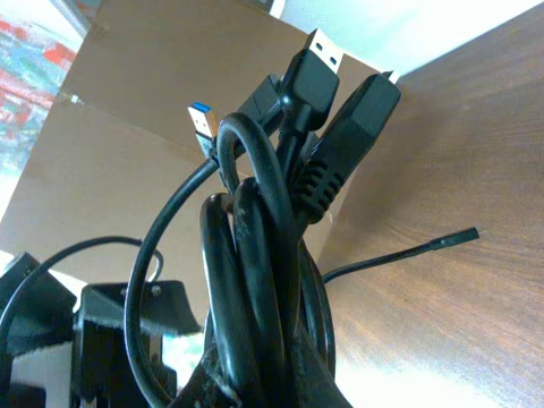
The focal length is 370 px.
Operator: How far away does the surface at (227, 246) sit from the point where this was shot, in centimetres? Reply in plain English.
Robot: Along the camera's viewing axis, the surface at (227, 246) is 8.0 centimetres out.
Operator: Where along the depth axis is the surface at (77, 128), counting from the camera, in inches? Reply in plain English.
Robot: The depth of the surface at (77, 128) is 34.7 inches.
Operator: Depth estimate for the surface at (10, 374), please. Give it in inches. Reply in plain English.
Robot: Measured from the camera, the surface at (10, 374) is 8.3 inches away.
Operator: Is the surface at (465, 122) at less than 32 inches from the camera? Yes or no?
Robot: Yes.
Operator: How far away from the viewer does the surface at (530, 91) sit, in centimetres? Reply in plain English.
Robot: From the lens, the surface at (530, 91) is about 51.4 centimetres away.
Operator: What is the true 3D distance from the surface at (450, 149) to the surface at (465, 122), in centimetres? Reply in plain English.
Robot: A straight line from the surface at (450, 149) to the surface at (465, 122) would be 4.9 centimetres long.
